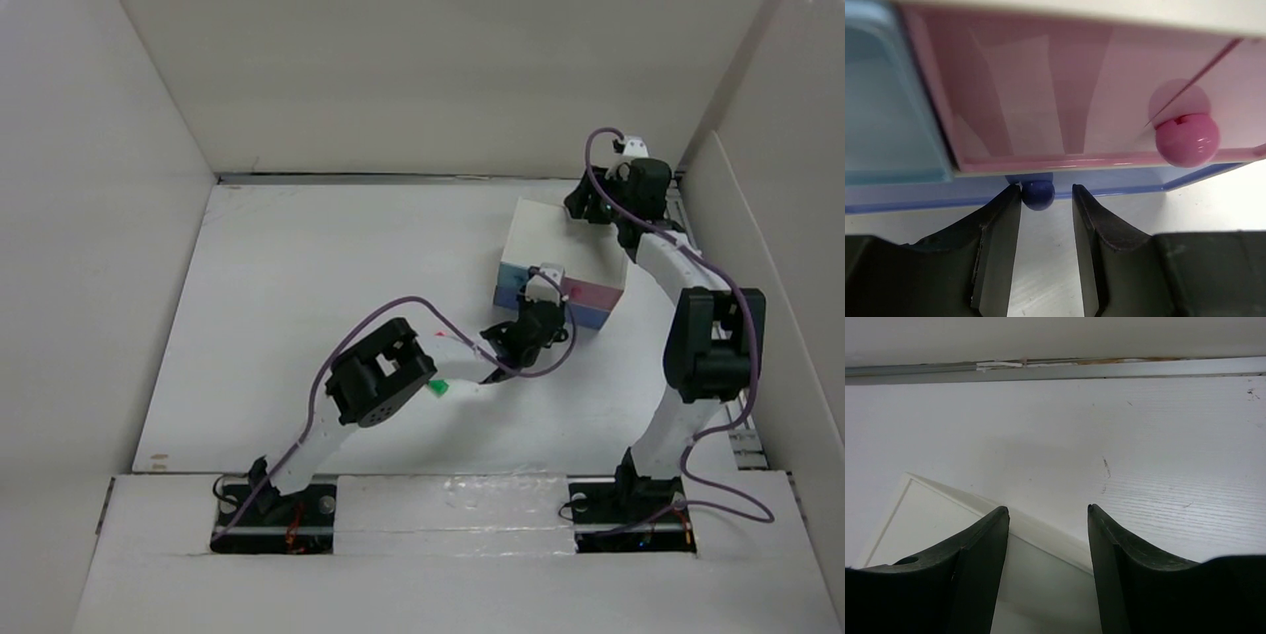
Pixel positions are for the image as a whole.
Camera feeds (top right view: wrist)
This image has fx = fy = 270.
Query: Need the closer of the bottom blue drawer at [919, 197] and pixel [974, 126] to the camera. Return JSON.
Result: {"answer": "pixel [974, 126]"}
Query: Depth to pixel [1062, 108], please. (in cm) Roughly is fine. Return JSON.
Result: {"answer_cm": 8}
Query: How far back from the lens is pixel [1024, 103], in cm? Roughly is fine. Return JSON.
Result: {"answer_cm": 8}
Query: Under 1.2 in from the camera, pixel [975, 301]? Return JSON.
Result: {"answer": false}
